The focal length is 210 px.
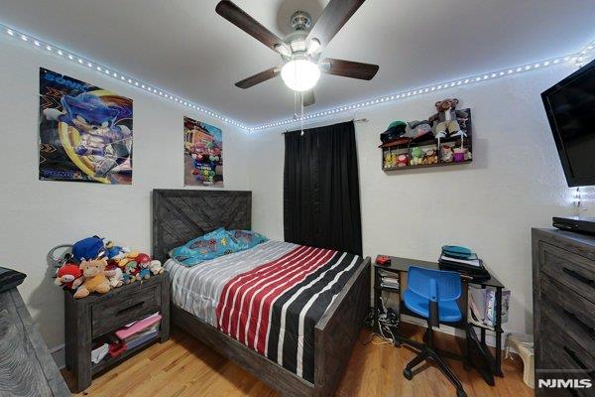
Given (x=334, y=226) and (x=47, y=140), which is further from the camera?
(x=334, y=226)

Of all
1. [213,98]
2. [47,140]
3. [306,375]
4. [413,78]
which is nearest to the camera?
[306,375]

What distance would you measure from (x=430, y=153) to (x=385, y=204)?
0.74m

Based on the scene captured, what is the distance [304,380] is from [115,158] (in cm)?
253

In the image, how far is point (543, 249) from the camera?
1.56 metres

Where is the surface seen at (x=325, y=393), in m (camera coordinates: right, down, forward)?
(0.18, 1.24, 1.35)

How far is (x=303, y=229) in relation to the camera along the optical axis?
310 cm

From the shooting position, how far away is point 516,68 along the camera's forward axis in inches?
78.0

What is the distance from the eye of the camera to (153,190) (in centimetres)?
238

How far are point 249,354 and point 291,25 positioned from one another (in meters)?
2.39

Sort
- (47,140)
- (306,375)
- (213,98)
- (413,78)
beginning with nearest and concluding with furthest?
(306,375), (47,140), (413,78), (213,98)

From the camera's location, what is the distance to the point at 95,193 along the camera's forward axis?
199cm

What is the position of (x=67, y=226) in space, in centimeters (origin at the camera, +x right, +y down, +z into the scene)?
(-197, 24, 183)

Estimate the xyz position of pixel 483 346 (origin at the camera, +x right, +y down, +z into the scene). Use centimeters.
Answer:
(171, 136, 195)

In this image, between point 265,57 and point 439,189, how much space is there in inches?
86.1

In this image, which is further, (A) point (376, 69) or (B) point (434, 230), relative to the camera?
(B) point (434, 230)

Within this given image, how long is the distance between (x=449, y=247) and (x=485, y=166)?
0.88 meters

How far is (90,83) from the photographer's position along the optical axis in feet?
6.45

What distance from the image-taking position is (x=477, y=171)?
2143 millimetres

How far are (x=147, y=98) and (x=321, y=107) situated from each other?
2070 millimetres

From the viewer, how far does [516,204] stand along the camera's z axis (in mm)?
2006

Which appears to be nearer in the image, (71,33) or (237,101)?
(71,33)

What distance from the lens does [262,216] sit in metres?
3.60
